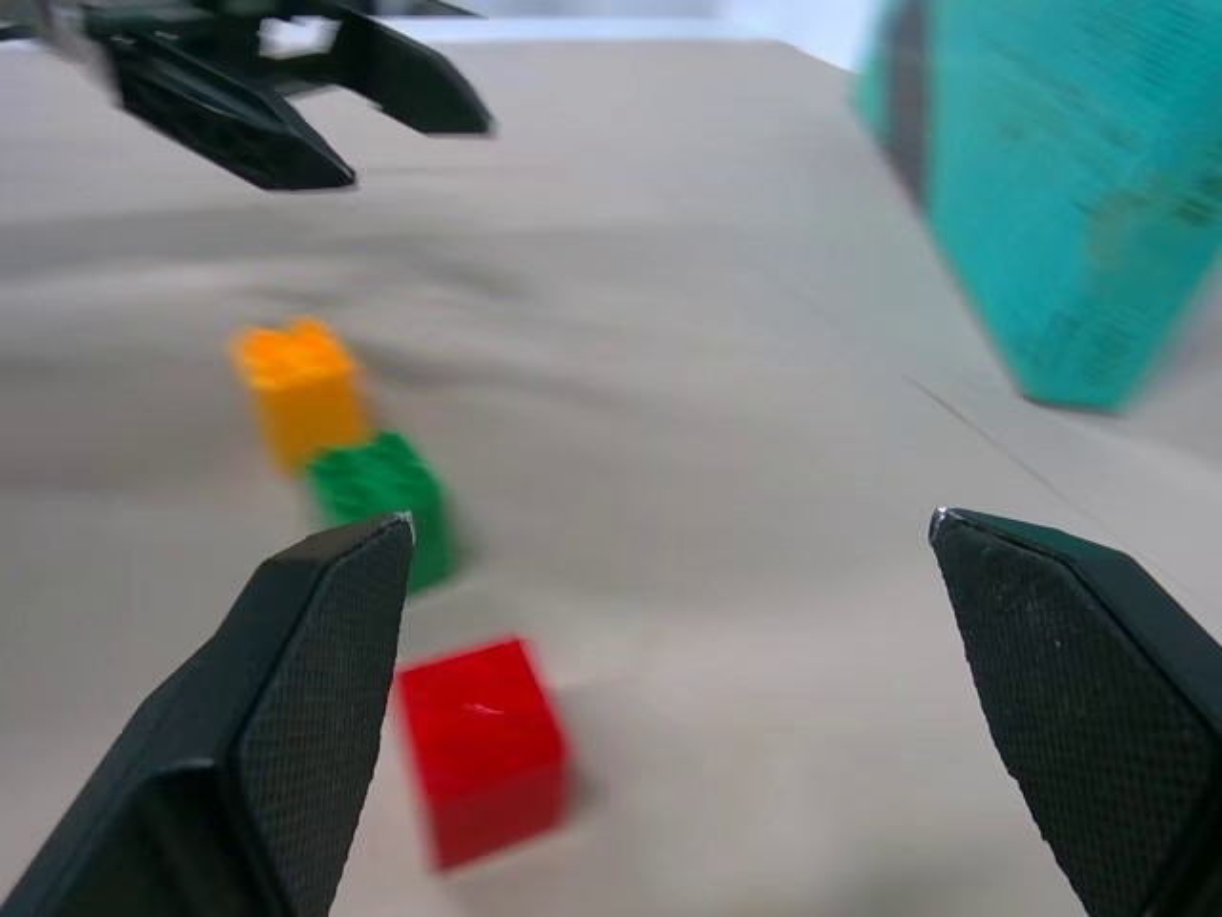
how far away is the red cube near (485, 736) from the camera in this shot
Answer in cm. About 14.3 centimetres from the camera.
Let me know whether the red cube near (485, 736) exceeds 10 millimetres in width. yes
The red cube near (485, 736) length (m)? Estimated 0.042 metres.
